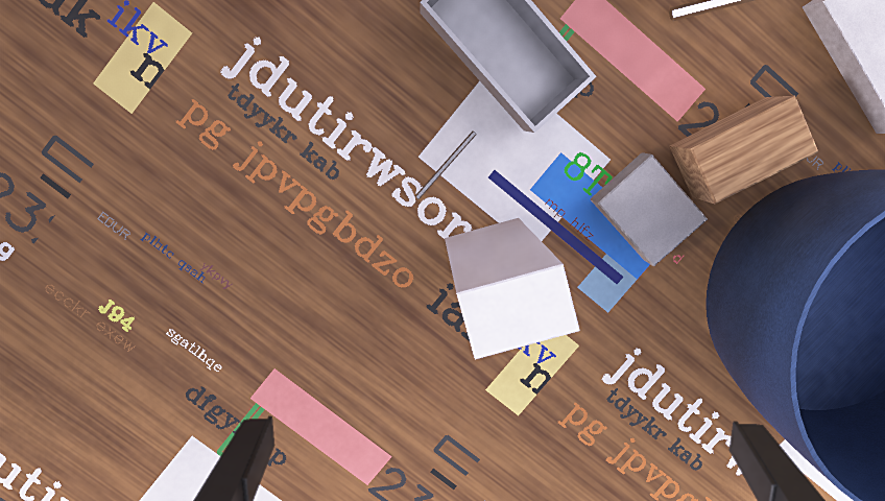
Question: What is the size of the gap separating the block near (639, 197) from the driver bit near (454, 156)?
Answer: 79 millimetres.

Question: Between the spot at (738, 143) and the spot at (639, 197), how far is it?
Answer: 61 millimetres.

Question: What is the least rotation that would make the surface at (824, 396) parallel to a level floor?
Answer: 0 deg.

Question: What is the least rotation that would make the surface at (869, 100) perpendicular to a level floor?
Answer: 0 deg.

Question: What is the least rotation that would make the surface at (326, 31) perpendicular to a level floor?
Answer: 90 deg.

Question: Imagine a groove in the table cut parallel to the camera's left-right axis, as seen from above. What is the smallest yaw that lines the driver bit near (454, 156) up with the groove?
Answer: 48 deg.

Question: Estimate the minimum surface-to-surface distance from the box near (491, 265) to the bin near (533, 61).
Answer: 52 millimetres.

